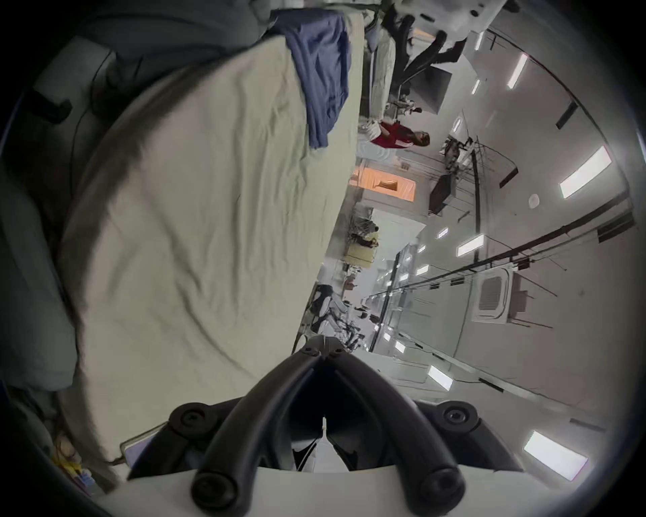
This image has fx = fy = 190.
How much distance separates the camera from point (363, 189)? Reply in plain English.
From the viewpoint of this photo, point (363, 189) is 772.5 centimeters away.
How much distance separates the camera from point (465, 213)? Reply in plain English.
From the viewpoint of this photo, point (465, 213) is 708.1 centimeters away.
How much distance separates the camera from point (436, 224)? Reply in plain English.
From the viewpoint of this photo, point (436, 224) is 811.0 centimeters away.
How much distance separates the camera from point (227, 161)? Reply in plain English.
From the viewpoint of this photo, point (227, 161) is 20.7 centimeters away.
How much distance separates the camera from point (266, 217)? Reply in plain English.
From the viewpoint of this photo, point (266, 217) is 36.4 centimeters away.
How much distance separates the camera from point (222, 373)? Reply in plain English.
From the viewpoint of this photo, point (222, 373) is 33.1 centimeters away.
